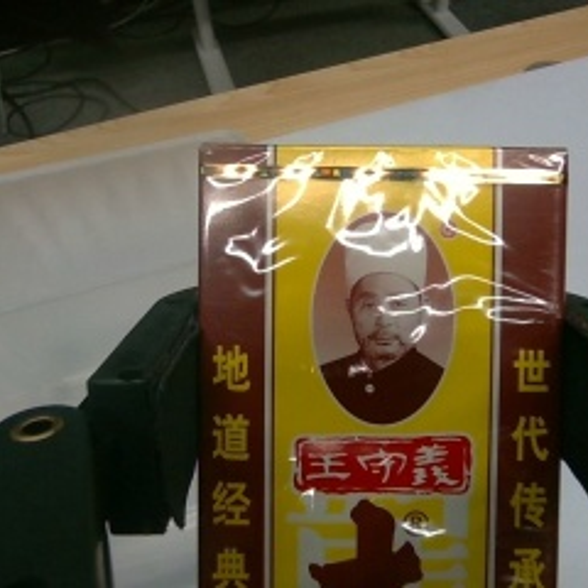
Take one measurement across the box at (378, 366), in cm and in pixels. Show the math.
Actual size ≈ 5.1 cm
Endpoints: (204, 366), (557, 366)
Size in the image = 557 - 204 = 353 px
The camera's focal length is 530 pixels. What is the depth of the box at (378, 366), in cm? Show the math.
Depth = focal length · actual size / size in the image = 530 · 5.1 / 353 = 7.7 cm
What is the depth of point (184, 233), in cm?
25.1
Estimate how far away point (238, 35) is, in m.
1.589
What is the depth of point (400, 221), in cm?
7.7
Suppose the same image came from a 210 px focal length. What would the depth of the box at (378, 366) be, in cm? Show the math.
Depth = focal length · actual size / size in the image = 210 · 5.1 / 353 = 3.0 cm
